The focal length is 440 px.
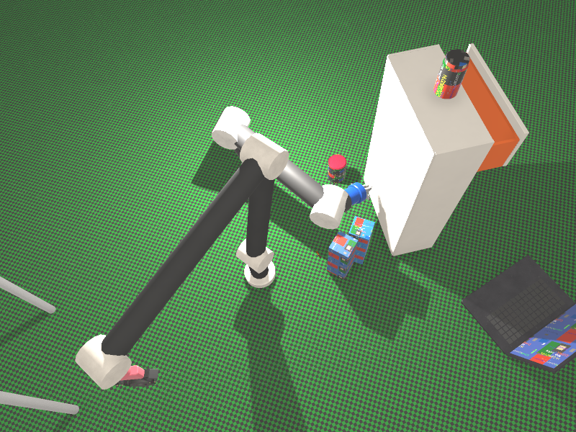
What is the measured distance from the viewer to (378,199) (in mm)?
1682

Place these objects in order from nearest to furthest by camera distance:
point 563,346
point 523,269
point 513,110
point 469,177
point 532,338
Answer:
point 513,110 → point 469,177 → point 563,346 → point 532,338 → point 523,269

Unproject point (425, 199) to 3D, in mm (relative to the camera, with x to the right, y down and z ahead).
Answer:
(408, -48, 1300)

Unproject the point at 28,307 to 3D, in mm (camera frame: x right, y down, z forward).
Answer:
(-971, 341, 1637)

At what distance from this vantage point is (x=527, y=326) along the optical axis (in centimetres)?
150.7

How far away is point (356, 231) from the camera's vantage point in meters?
1.476

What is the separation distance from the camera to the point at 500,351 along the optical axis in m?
1.485

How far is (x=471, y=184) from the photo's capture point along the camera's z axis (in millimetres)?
1796

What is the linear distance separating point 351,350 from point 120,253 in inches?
37.61

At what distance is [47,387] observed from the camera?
1498 millimetres

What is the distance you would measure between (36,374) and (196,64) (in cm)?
153.5

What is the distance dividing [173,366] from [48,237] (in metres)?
0.763

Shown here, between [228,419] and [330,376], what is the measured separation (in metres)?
0.362

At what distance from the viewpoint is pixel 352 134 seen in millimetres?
1946

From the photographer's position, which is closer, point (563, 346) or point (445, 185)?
point (445, 185)

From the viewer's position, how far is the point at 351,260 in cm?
154.4

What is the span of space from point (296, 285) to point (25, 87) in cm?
170.2

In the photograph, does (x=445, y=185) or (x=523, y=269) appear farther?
(x=523, y=269)

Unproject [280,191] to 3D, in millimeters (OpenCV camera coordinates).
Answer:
(-31, -100, 1823)

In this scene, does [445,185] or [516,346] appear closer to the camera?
[445,185]

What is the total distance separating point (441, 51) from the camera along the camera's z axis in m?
1.259

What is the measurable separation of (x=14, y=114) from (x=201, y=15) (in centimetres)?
107.4

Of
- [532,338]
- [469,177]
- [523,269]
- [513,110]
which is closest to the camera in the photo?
[513,110]
